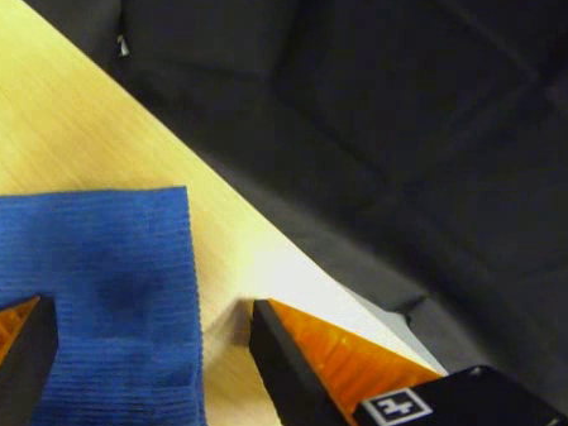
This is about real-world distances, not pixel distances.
Question: Please compute the straight-line distance between the spot at <15, 176> and the spot at <91, 348>.
Answer: 8.1 cm

Question: Can you see whether the spot at <318, 200> or the spot at <139, 261> is farther from the camera?
Answer: the spot at <318, 200>

Question: What depth does the camera see the spot at <15, 176> at?
Answer: 12.9 cm

Question: Estimate the camera's range to the spot at <195, 72>.
Answer: 57.2 cm

Question: Find the distance between the spot at <30, 108> and the camera.
Answer: 13.7 cm

